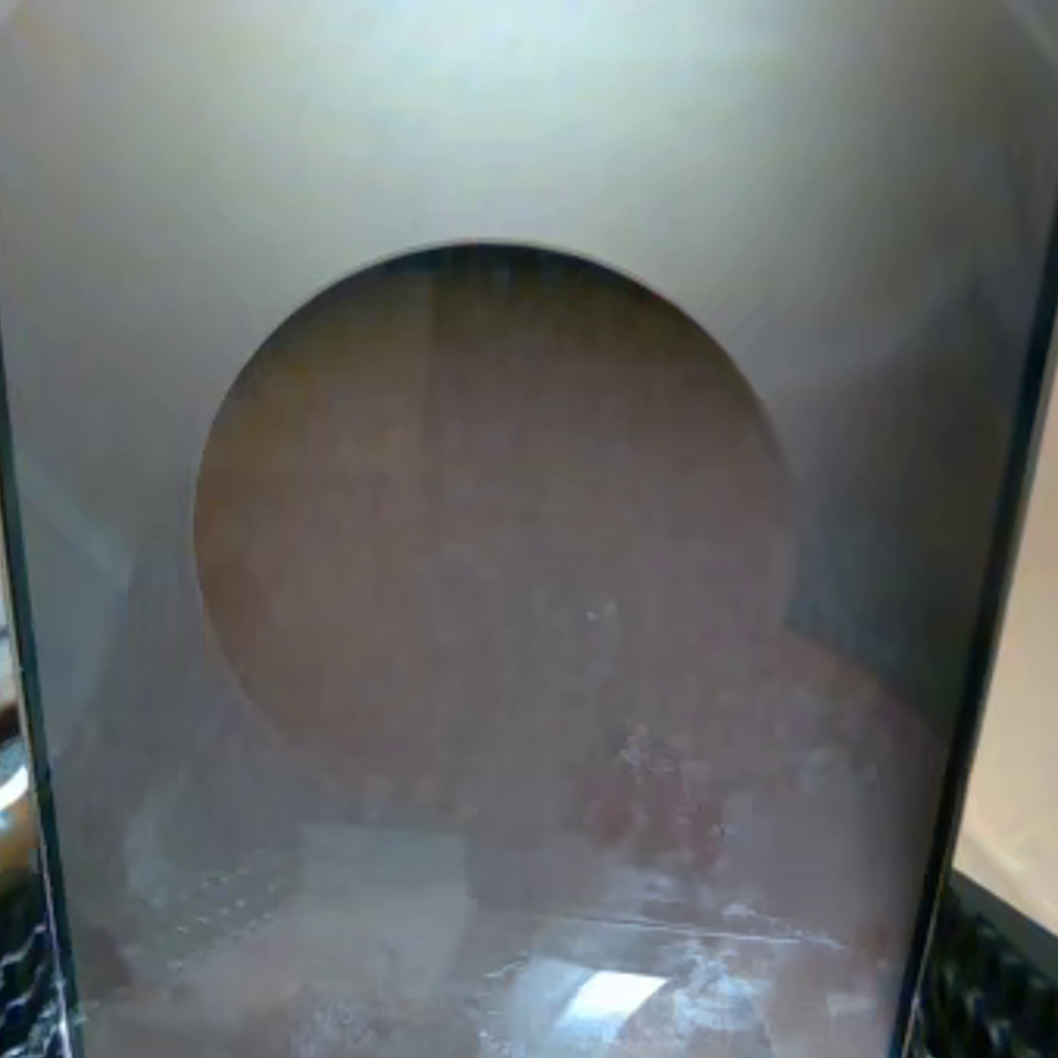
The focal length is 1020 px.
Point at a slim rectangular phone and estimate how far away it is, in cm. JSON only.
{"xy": [522, 301], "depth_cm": 7.2}
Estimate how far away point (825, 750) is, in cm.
8.0
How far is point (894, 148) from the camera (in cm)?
6.7
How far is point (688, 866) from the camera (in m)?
0.083
